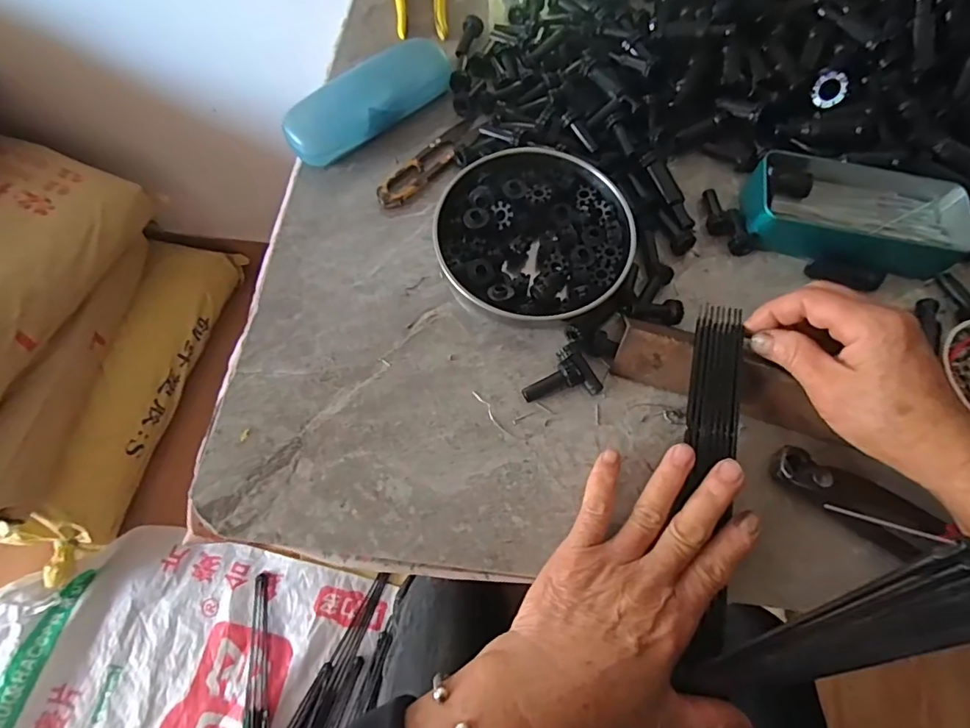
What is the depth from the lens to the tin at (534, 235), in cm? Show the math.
Edge pixels: (433, 235), (636, 235)
Physical size parallel to the image plane ≈ 14.9 cm
Apparent size = 636 − 433 = 203 px
Focal length ≈ 510 px
Depth = focal length × physical size ÷ apparent size = 510 × 14.9 ÷ 203 = 37.4 cm
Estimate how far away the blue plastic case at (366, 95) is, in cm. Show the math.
Edge pixels: (290, 146), (445, 52)
Physical size parallel to the image plane ≈ 14.5 cm
Apparent size = √((445 − 290)² + (146 − 52)²) = 181 px
Depth = focal length × physical size ÷ apparent size = 510 × 14.5 ÷ 181 = 40.9 cm
